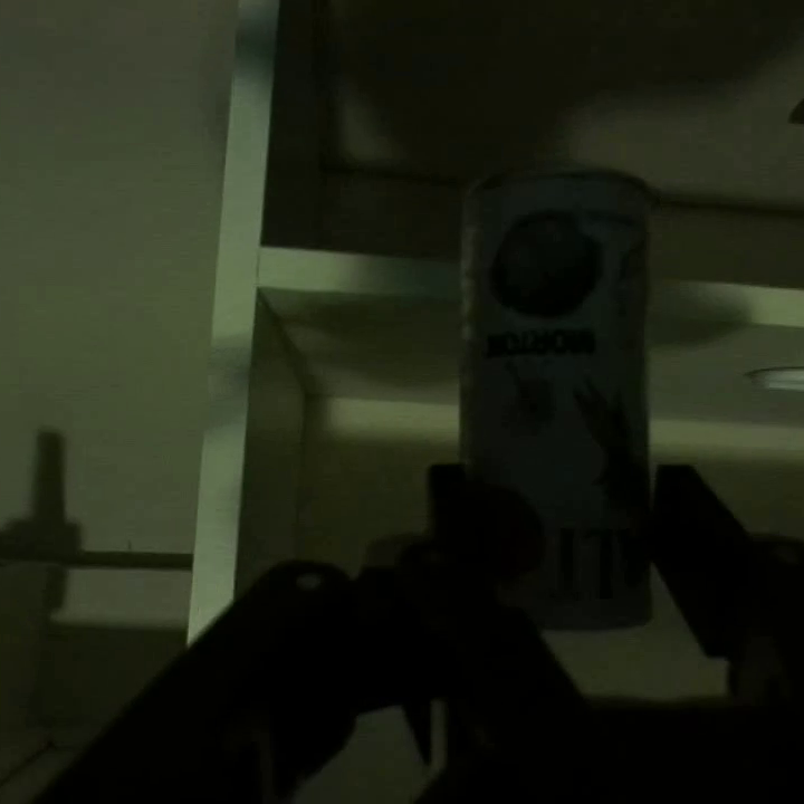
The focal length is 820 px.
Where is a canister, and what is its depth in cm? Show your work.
Position in the image: (556, 401)
Endpoints: (554, 173), (554, 628)
Size in pixels = 628 - 173 = 455 px
True size ~ 8.7 cm
Depth = focal length * true size / size in pixels = 820 * 8.7 / 455 = 15.7 cm
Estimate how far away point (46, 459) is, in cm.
63.6
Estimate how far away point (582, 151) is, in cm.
59.9
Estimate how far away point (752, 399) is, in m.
0.48
